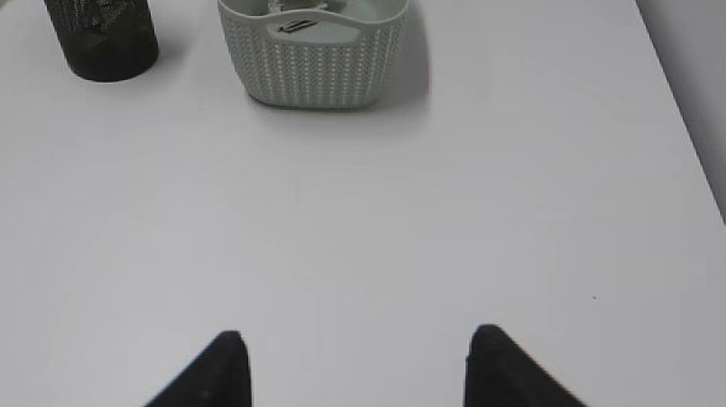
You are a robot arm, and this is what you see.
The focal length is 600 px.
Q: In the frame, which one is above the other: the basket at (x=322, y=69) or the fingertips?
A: the basket at (x=322, y=69)
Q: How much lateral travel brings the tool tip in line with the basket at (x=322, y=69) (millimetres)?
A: 23 millimetres to the left
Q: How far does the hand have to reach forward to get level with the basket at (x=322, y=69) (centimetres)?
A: 37.7 centimetres
